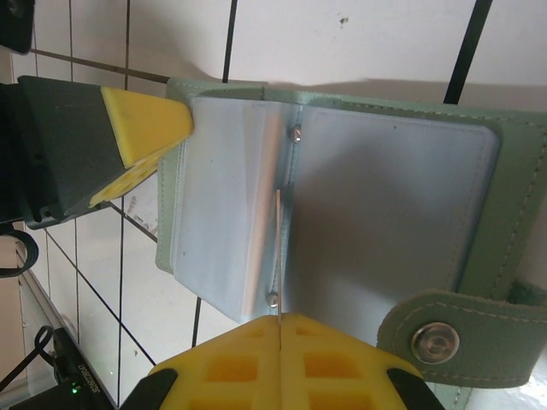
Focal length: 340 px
Straight-line distance, pixel column 264, row 290 to the card holder @ column 513, row 171: 10 cm.
The camera sees the card holder @ column 513, row 171 at a depth of 8 cm.
Of pixel column 366, row 238 and pixel column 464, row 379, the lower depth value goes to pixel column 464, row 379.
From the camera's viewpoint, the closer of pixel column 79, row 22 and pixel column 17, row 196 is pixel column 17, row 196.
